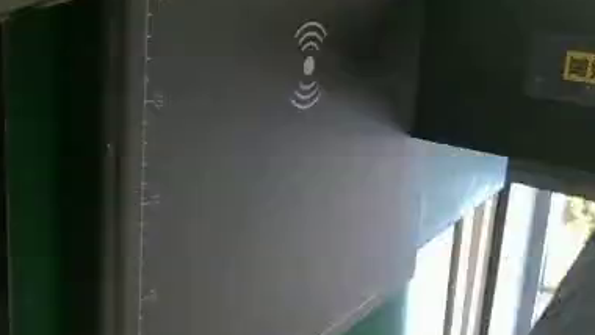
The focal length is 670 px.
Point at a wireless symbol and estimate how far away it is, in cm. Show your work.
Position in the image: (312, 35)
Endpoints: (305, 110), (311, 21)
Span in the image = √((311 − 305)² + (110 − 21)²) = 89 px
True span ≈ 5.6 cm
Depth = focal length × true span ÷ span in the image = 670 × 5.6 ÷ 89 = 42.2 cm
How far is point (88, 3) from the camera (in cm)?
28.8
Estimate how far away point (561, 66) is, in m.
0.48
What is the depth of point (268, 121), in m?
0.39
